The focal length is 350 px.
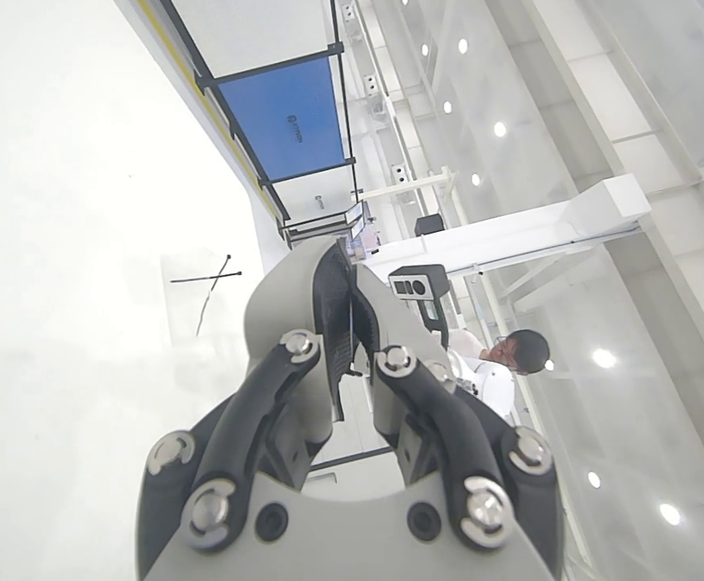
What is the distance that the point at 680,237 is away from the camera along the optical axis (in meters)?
2.91

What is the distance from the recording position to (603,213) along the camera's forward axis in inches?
123.24

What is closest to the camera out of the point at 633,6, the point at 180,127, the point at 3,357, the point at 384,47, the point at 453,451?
the point at 453,451

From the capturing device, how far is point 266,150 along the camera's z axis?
2.50m

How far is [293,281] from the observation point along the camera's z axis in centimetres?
10.4

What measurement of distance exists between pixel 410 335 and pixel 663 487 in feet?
15.26

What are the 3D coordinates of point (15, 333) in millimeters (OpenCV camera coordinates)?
(-179, 21, 190)

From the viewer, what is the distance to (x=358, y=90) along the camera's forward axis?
477.9 cm

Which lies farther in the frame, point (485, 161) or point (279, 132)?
point (485, 161)

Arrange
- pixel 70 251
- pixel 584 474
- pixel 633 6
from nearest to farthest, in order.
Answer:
pixel 70 251 → pixel 633 6 → pixel 584 474

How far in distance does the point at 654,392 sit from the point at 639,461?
2.504ft

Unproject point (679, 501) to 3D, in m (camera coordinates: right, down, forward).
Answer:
(2.793, 1.749, 3.380)

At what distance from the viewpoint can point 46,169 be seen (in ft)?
0.73

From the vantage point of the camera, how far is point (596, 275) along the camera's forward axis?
3601 mm

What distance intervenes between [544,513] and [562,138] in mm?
4566

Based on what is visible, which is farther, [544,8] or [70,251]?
[544,8]

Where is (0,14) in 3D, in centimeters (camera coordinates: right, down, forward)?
(-21.9, -17.2, 19.8)

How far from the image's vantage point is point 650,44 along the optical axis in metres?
3.10

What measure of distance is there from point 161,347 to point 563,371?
4.73 meters

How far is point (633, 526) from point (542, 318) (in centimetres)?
207.6

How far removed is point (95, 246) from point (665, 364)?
416.7 cm

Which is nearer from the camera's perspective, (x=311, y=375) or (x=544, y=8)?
(x=311, y=375)

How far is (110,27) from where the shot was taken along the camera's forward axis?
321 mm
